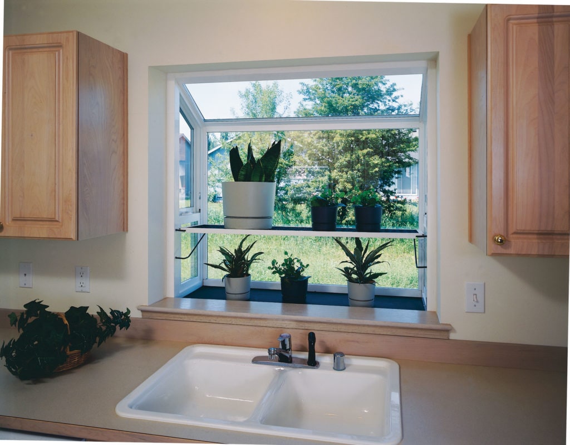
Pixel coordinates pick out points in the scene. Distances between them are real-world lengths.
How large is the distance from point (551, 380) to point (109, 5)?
210 cm

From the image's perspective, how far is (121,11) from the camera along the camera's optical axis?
1.65 m

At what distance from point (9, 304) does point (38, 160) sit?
0.79m

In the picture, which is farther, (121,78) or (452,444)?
(121,78)

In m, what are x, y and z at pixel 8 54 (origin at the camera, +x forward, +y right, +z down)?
(1.44, -0.96, -0.58)

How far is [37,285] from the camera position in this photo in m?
1.82

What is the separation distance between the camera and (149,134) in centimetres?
166

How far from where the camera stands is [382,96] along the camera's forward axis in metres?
1.81

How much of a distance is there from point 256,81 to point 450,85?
2.75ft

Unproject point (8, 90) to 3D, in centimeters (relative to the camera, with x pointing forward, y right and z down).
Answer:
(144, -96, -46)

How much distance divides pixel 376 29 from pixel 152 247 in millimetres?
1199

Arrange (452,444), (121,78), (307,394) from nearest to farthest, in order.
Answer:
(452,444) < (307,394) < (121,78)

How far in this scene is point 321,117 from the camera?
1925 millimetres

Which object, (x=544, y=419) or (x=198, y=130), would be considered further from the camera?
(x=198, y=130)

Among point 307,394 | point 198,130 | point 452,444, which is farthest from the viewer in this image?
point 198,130

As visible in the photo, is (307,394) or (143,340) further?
(143,340)

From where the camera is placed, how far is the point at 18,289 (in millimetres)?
1835

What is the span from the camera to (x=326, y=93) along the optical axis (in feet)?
6.11

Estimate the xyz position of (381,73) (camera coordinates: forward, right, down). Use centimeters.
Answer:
(160, 37, -57)

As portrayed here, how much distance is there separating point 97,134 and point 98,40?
430 millimetres

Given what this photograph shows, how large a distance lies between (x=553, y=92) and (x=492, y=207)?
35cm

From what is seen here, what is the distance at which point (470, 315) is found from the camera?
1.46 meters

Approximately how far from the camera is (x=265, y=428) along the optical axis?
104 centimetres
